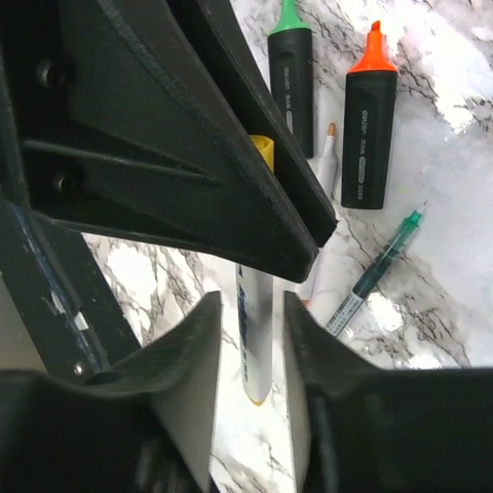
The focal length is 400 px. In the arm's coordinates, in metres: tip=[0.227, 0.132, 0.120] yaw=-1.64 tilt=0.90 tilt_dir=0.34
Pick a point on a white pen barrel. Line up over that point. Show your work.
White pen barrel: pixel (253, 354)
Spot straight below the gripper: (252, 301)
Gap right in the picture ~ 0.008 m
Gap up in the picture ~ -0.014 m
Picture right, in the arm's axes = (cos(yaw), sin(yaw)) = (cos(-1.64), sin(-1.64)) = (-0.069, -0.998)
Picture up, in the arm's axes = (-sin(yaw), cos(yaw)) = (0.998, -0.069)
Move = gap right * picture right + gap up * picture up = 0.008 * (-0.069, -0.998) + (-0.014) * (0.998, -0.069) = (-0.015, -0.007) m
Goal = tip + move = (0.227, 0.132) + (-0.015, -0.007) = (0.212, 0.125) m
Length of the move = sqrt((-0.015)**2 + (-0.007)**2) = 0.017 m
Already lined up (within 0.02 m)? 0.017 < 0.02, so yes
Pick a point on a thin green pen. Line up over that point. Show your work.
Thin green pen: pixel (380, 269)
Spot straight below the gripper: (252, 301)
Gap right in the picture ~ 0.028 m
Gap up in the picture ~ 0.002 m
Picture right, in the arm's axes = (cos(yaw), sin(yaw)) = (cos(-1.64), sin(-1.64)) = (-0.069, -0.998)
Picture up, in the arm's axes = (-sin(yaw), cos(yaw)) = (0.998, -0.069)
Move = gap right * picture right + gap up * picture up = 0.028 * (-0.069, -0.998) + 0.002 * (0.998, -0.069) = (0.000, -0.028) m
Goal = tip + move = (0.227, 0.132) + (0.000, -0.028) = (0.227, 0.104) m
Length of the move = sqrt(0.000**2 + (-0.028)**2) = 0.028 m
Already lined up (within 0.02 m)? 0.028 >= 0.02, so no
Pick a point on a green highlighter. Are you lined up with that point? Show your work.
Green highlighter: pixel (290, 63)
Spot straight below the gripper: (252, 301)
Gap right in the picture ~ -0.021 m, after correcting for the viewing angle (in raw pixels, the point is right of the landing spot)
Gap up in the picture ~ 0.120 m
Picture right, in the arm's axes = (cos(yaw), sin(yaw)) = (cos(-1.64), sin(-1.64)) = (-0.069, -0.998)
Picture up, in the arm's axes = (-sin(yaw), cos(yaw)) = (0.998, -0.069)
Move = gap right * picture right + gap up * picture up = -0.021 * (-0.069, -0.998) + 0.120 * (0.998, -0.069) = (0.121, 0.013) m
Goal = tip + move = (0.227, 0.132) + (0.121, 0.013) = (0.348, 0.145) m
Length of the move = sqrt(0.121**2 + 0.013**2) = 0.122 m
Lined up (within 0.02 m)? 0.122 >= 0.02, so no
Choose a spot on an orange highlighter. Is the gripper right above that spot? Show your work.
Orange highlighter: pixel (368, 122)
Spot straight below the gripper: (252, 301)
Gap right in the picture ~ 0.022 m
Gap up in the picture ~ 0.082 m
Picture right, in the arm's axes = (cos(yaw), sin(yaw)) = (cos(-1.64), sin(-1.64)) = (-0.069, -0.998)
Picture up, in the arm's axes = (-sin(yaw), cos(yaw)) = (0.998, -0.069)
Move = gap right * picture right + gap up * picture up = 0.022 * (-0.069, -0.998) + 0.082 * (0.998, -0.069) = (0.080, -0.028) m
Goal = tip + move = (0.227, 0.132) + (0.080, -0.028) = (0.307, 0.104) m
Length of the move = sqrt(0.080**2 + (-0.028)**2) = 0.085 m
Lined up (within 0.02 m)? 0.085 >= 0.02, so no
